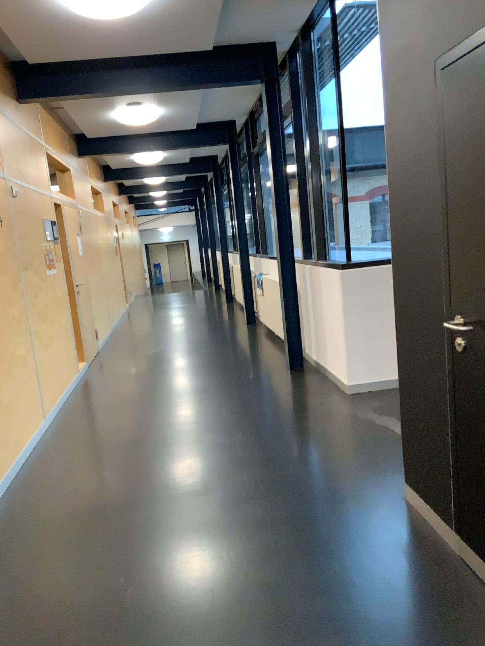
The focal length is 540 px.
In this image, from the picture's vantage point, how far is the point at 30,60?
4.46m

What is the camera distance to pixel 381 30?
240 cm

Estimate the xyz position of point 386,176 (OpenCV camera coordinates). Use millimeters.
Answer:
(672, -645, 2479)

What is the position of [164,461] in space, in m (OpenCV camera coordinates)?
(-0.51, 0.97, 3.55)

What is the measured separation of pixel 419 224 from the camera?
7.62 feet

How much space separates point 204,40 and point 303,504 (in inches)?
142

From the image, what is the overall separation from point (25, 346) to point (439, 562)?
3.18 m

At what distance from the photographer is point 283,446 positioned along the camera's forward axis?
3.62 m

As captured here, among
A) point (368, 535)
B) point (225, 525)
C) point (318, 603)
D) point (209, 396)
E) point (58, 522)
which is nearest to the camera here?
point (318, 603)

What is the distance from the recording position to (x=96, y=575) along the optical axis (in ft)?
7.79

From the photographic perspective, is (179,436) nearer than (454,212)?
No

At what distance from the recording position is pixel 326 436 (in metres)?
3.72

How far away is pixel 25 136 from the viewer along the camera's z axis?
461 centimetres

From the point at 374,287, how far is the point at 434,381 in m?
2.23

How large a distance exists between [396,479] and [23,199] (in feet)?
11.7

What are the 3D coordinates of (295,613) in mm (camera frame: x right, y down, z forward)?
(204, 1123, 2021)

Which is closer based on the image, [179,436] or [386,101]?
[386,101]

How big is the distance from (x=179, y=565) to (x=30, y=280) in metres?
2.88

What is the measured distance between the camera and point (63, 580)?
7.74ft

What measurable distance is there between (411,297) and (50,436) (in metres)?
3.04

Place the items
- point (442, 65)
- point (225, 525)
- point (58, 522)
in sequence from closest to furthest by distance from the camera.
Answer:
point (442, 65) → point (225, 525) → point (58, 522)

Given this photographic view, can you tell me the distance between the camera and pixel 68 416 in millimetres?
4645

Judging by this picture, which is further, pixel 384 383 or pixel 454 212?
pixel 384 383
